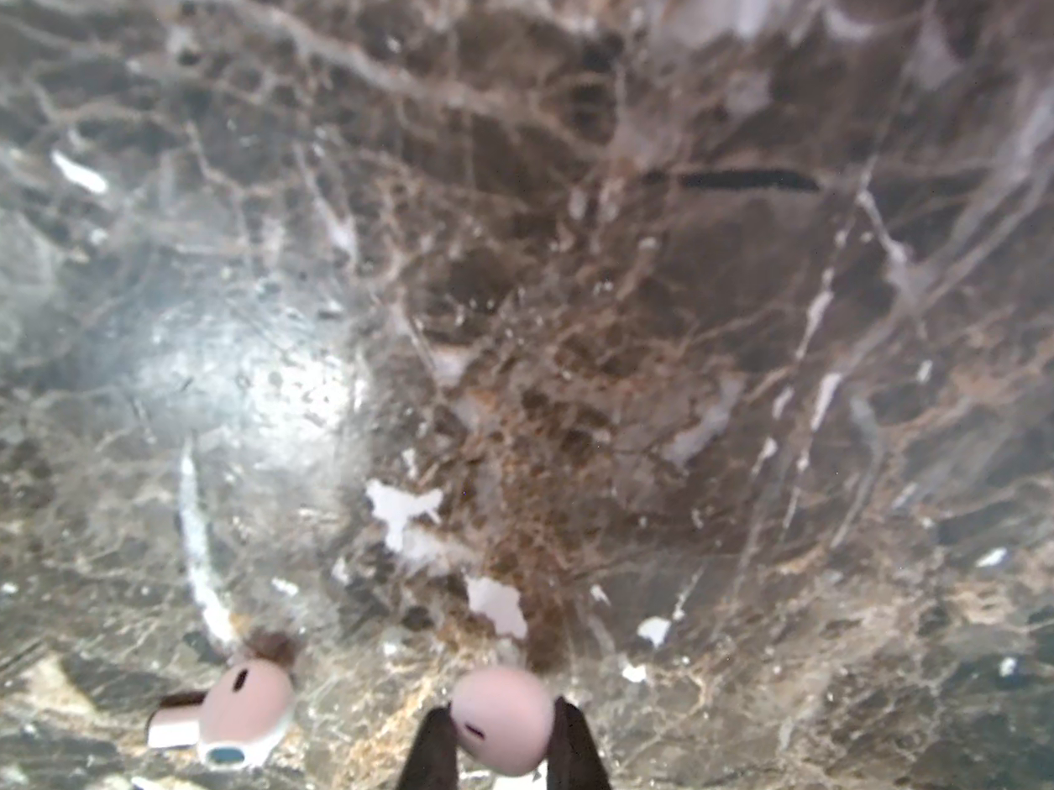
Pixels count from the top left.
the lilac earbud real width (mm): 16
depth of the marble (mm): 77
distance the lilac earbud at column 499, row 703 to the marble at column 741, row 328 (mm): 61
